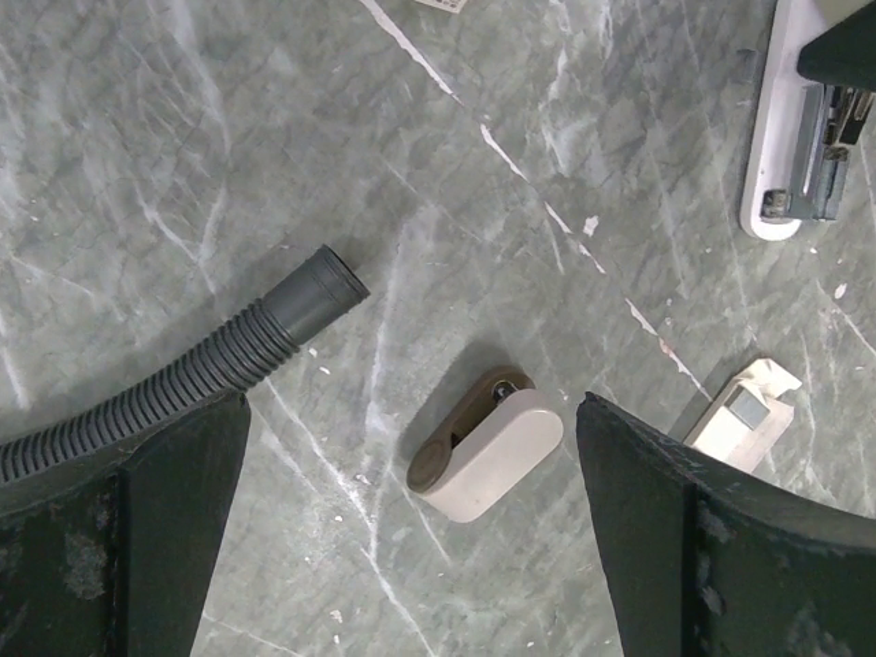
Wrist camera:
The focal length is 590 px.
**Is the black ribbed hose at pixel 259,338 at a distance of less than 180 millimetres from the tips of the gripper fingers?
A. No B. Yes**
B

